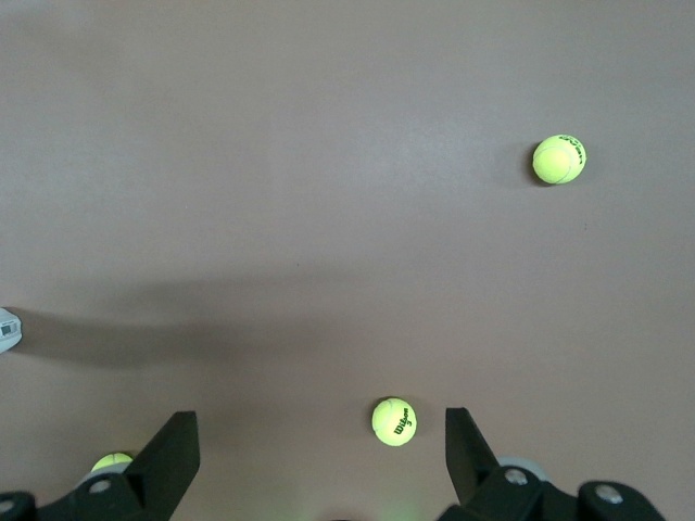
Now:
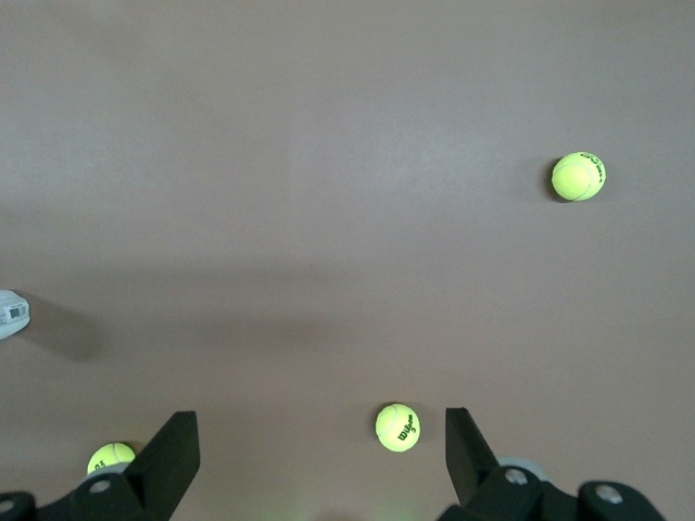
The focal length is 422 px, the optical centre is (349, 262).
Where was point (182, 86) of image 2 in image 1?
[158, 94]
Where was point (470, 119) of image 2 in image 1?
[447, 109]
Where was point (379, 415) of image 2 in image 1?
[375, 410]
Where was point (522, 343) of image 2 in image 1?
[514, 330]
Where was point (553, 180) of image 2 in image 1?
[534, 165]
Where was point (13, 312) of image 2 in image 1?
[5, 329]
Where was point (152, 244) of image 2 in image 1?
[139, 254]
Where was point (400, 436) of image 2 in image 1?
[396, 430]
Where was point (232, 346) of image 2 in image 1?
[225, 350]
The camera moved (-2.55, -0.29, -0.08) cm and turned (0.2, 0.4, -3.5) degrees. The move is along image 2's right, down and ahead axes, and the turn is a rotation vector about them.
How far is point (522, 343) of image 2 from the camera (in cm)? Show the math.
Same point in image 1: (514, 330)
Lens distortion: small
Without the rotation = (514, 330) rotated by (-0.2, -0.4, 3.5) degrees = (506, 341)
Disparity in x = 506 − 522 = -16 px
Pixels from centre = 506 − 349 = 157 px
Depth = (focal length × move right − pixels from centre × move ahead) / disparity = (422 × (-2.55) − 157 × (-0.08)) / (-16) = (-1076.1 − (-12.56)) / (-16) = -1063.54 / (-16) = 66.5 cm
